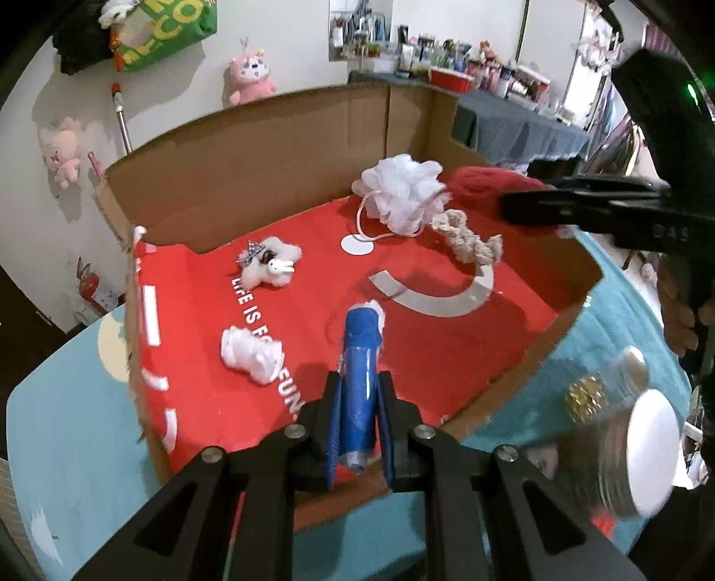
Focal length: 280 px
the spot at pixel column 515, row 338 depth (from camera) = 212 mm
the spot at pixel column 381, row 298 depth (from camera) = 230 mm
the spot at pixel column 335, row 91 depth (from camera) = 195 mm
